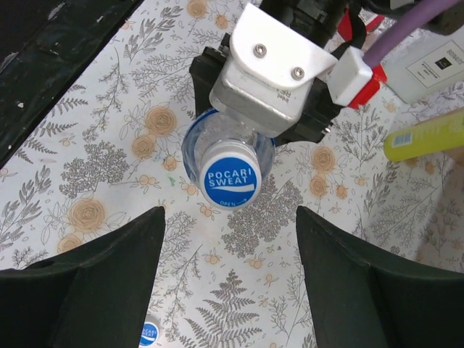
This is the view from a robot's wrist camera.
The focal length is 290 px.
To centre the label seen at 444,63 in the shot, which way should the camera pan, right or left? right
Which half, bottom or top, does the yellow bottle seen at 440,133 occupy after the frame is given a three-quarter turn anticlockwise? bottom
Is there more horizontal room between the label seen at 444,63 and the left edge of the photo than between it and the right edge? yes
To drag a selection box from the center of the label seen at 444,63 to the center of the yellow bottle seen at 440,133 in top-origin pixel coordinates, would the y displacement be negative or positive? positive
